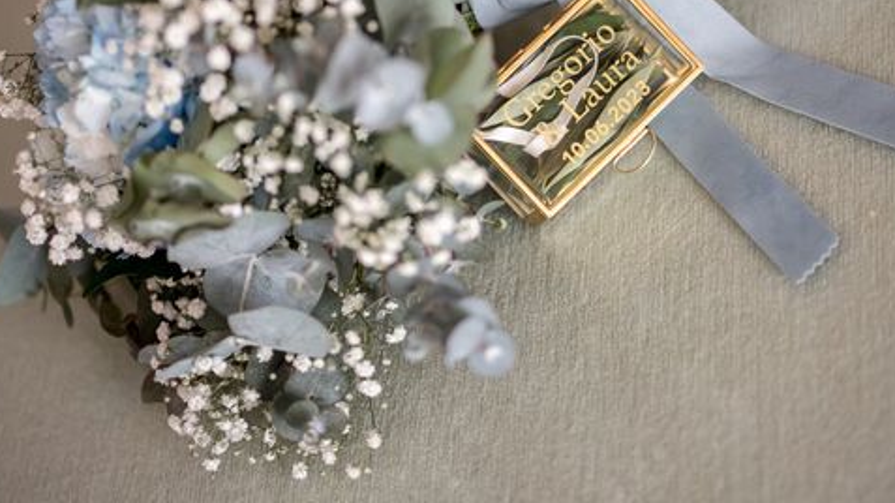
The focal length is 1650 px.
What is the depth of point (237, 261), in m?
0.636
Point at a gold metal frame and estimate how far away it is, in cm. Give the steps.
Location: (625, 139)
Edges: (515, 211), (650, 8)
Size in the image = √((650 − 515)² + (211 − 8)²) = 244 px
True size ≈ 10.3 cm
Distance = focal length × true size ÷ size in the image = 1650 × 10.3 ÷ 244 = 69.7 cm
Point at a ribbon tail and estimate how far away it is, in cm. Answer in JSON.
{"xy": [787, 66], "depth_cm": 72.8}
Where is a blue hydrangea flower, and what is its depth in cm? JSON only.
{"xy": [96, 85], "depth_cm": 60.1}
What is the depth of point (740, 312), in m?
0.685
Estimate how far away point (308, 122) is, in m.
0.595
